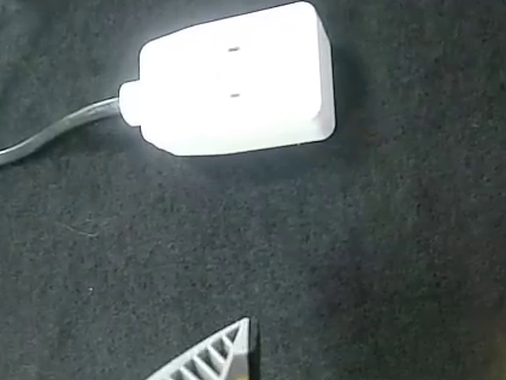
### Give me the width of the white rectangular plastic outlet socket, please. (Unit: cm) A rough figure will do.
Approximately 3 cm.

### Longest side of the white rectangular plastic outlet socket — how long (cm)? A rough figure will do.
Approximately 5 cm.

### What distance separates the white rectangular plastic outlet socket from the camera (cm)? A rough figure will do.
Approximately 12 cm.

